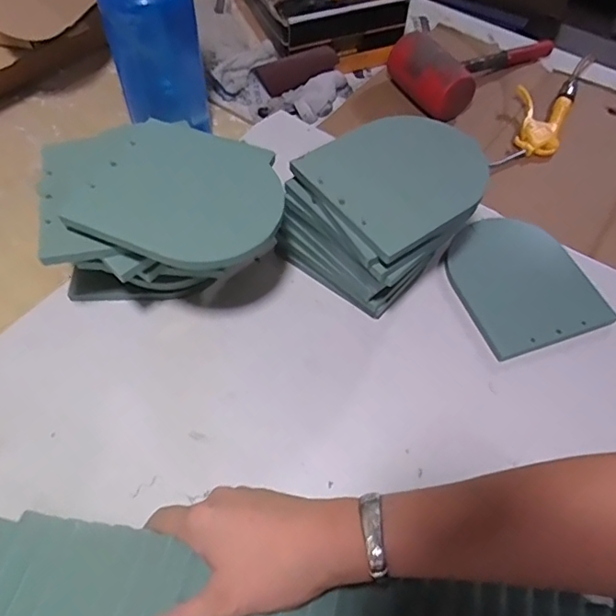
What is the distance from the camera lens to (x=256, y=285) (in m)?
0.598

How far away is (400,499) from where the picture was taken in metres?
0.303

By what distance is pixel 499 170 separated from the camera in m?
0.790

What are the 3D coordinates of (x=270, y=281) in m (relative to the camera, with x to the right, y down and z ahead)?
(-0.043, -0.030, 0.604)

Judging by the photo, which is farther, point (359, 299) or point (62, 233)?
point (359, 299)

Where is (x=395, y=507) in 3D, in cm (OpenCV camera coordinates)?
(5.0, 11.3, 29.9)

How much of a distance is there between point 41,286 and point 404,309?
401 millimetres

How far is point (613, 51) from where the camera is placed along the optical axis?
2.033 meters

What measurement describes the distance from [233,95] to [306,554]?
70.3 centimetres

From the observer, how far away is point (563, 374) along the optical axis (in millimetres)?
559

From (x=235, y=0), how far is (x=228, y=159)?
658 mm

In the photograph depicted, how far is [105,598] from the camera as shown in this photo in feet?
1.035

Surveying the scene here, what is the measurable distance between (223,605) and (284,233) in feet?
1.269

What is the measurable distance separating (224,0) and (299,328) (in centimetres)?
75.2

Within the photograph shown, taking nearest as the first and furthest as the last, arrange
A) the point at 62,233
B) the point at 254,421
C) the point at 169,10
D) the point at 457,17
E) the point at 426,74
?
the point at 62,233 < the point at 254,421 < the point at 169,10 < the point at 426,74 < the point at 457,17

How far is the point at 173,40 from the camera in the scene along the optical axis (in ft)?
1.972

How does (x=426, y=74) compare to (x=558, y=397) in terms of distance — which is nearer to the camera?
(x=558, y=397)

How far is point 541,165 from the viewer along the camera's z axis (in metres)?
0.763

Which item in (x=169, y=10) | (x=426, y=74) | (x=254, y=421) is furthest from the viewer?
(x=426, y=74)

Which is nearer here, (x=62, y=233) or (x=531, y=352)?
(x=62, y=233)

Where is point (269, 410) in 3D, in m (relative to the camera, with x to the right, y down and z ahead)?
(-0.038, 0.101, 0.519)

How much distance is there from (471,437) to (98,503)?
0.353 meters

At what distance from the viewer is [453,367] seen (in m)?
0.557
